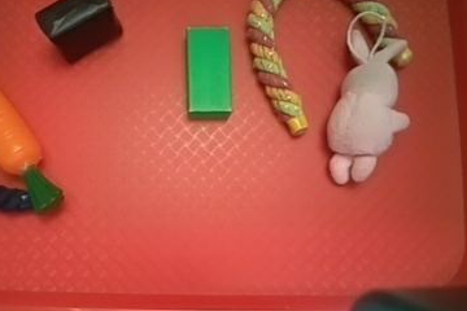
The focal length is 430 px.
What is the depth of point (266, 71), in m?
0.287
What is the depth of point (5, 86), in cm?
29.7
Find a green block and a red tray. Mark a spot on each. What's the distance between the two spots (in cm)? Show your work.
Green block: at (209, 73), depth ≈ 28.1 cm
Red tray: at (187, 263), depth ≈ 28.7 cm
Gap in the image plane ≈ 12.7 cm
Depth gap = 28.7 − 28.1 = 0.6 cm
Straight-line distance = √(gap in the image plane² + depth gap²) = √(12.7² + 0.6²) = 12.7 cm
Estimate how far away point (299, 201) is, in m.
0.291
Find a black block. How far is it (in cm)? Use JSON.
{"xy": [79, 21], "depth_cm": 26.1}
